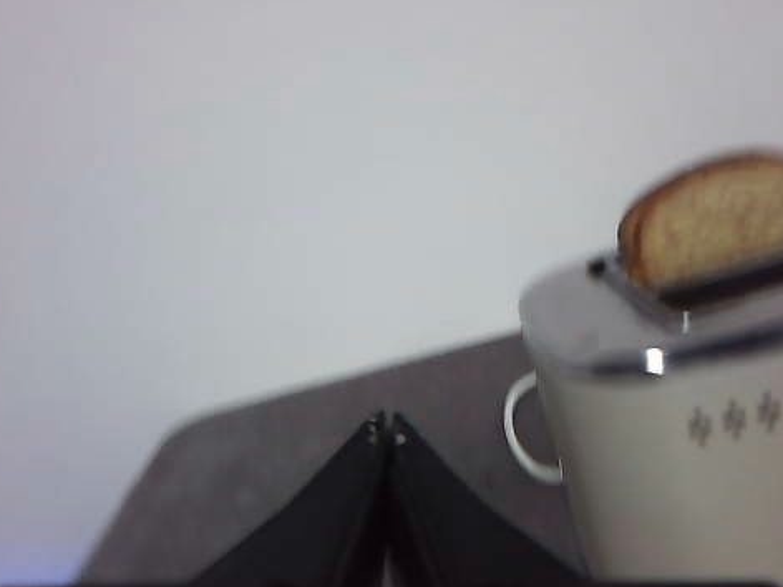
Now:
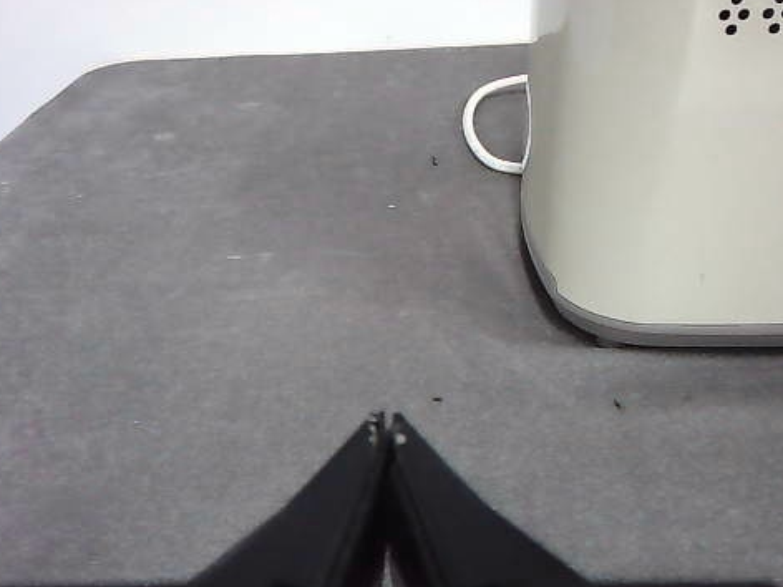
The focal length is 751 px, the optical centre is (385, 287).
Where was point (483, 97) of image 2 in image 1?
[517, 397]
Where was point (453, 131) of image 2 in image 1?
[498, 440]
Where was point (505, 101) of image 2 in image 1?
[536, 397]
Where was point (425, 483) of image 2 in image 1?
on the gripper
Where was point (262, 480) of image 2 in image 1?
out of view
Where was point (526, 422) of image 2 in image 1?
out of view
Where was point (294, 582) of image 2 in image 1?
on the gripper
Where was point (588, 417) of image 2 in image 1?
out of view
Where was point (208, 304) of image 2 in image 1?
out of view
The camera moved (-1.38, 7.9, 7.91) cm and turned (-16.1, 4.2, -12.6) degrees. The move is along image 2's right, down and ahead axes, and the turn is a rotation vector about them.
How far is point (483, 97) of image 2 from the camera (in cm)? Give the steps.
In image 1: (517, 397)
Lens distortion: small
With the camera's turn undone = (517, 397) rotated by (16.1, -4.2, 12.6) degrees = (457, 206)
Disparity in y = 206 − 97 = 109 px
Pixels from centre = 206 − 287 = -81 px
Depth = (focal length × move down − pixels from centre × move ahead) ÷ disparity = (751 × 7.9 − (-81) × 7.91) ÷ 109 = (5932.9 − (-640.71)) ÷ 109 = 6573.61 ÷ 109 = 60.3 cm
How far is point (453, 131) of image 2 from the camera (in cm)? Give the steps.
In image 1: (498, 440)
Lens distortion: small
With the camera's turn undone = (498, 440) rotated by (16.1, -4.2, 12.6) degrees = (428, 242)
Disparity in y = 242 − 131 = 111 px
Pixels from centre = 242 − 287 = -45 px
Depth = (focal length × move down − pixels from centre × move ahead) ÷ disparity = (751 × 7.9 − (-45) × 7.91) ÷ 111 = (5932.9 − (-355.95)) ÷ 111 = 6288.85 ÷ 111 = 56.7 cm
